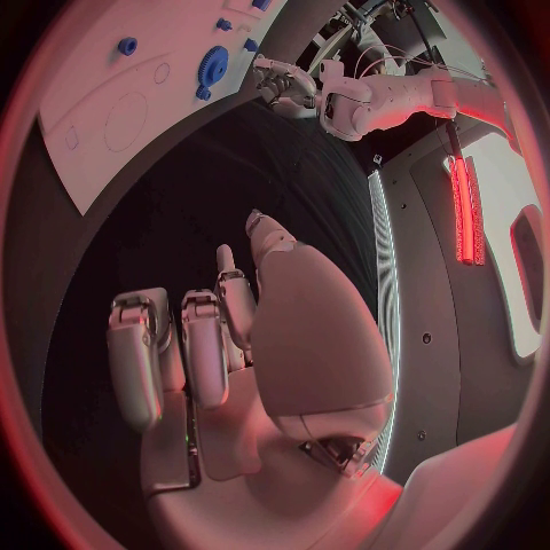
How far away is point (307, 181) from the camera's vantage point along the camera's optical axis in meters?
1.073

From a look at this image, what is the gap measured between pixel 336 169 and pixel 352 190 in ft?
1.015

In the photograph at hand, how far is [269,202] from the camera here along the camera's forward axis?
31.66 inches

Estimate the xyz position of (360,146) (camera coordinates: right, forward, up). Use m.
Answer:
(1.726, 2.294, 1.988)

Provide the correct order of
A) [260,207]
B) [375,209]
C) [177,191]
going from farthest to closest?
[375,209], [260,207], [177,191]

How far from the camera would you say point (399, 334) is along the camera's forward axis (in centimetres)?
109.1

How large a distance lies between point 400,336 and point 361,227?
3.195ft

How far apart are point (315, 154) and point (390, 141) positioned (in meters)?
2.153

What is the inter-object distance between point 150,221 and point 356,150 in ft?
11.025

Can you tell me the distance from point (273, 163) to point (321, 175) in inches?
22.13

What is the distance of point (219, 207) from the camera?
2.078 ft

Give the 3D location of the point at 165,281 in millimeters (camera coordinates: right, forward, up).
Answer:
(-363, 461, -18)

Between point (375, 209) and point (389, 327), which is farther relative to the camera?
point (375, 209)

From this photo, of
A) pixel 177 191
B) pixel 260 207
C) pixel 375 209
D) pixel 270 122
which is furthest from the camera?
pixel 375 209

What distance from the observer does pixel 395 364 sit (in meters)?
0.971

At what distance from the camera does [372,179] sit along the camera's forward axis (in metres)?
2.340

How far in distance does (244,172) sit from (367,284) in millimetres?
1240

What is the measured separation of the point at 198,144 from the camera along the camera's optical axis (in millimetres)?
632

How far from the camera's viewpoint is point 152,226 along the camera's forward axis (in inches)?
18.25

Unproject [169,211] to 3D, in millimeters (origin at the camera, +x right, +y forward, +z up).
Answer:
(-396, 507, 198)

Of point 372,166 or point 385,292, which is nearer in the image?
point 385,292

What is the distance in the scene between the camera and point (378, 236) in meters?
1.662
